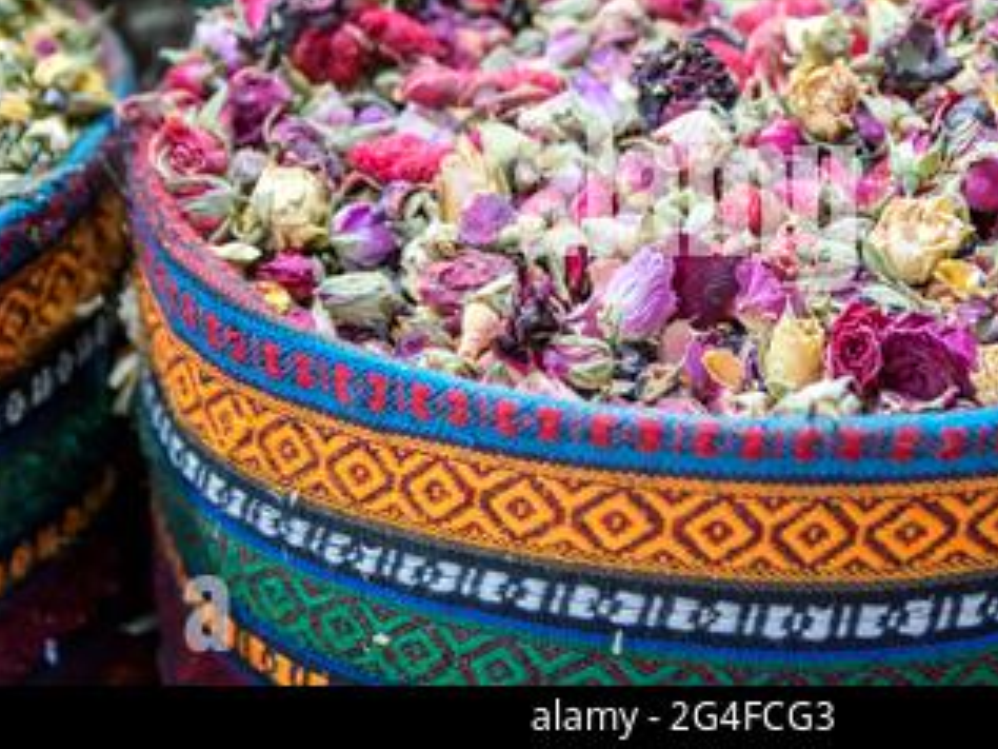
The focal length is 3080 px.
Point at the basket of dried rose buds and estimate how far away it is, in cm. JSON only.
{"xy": [746, 301], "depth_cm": 93.7}
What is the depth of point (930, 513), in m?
0.91
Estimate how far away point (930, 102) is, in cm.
102.5
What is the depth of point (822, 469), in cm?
89.3
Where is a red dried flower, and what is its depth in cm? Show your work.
Pixel: (399, 159)
Opposite edges: (348, 159), (450, 150)
Apparent size = √((450 − 348)² + (159 − 150)²) = 102 px
Actual size ≈ 3.3 cm
Depth = focal length × actual size ÷ apparent size = 3080 × 3.3 ÷ 102 = 99.6 cm
